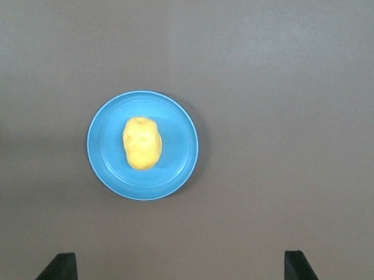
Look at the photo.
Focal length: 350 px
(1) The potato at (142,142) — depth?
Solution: 58.5 centimetres.
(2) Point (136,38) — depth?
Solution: 61.6 centimetres.
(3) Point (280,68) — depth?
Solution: 60.8 centimetres.
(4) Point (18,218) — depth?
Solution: 68.7 centimetres.
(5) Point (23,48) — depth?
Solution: 63.2 centimetres.
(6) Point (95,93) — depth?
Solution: 63.7 centimetres.
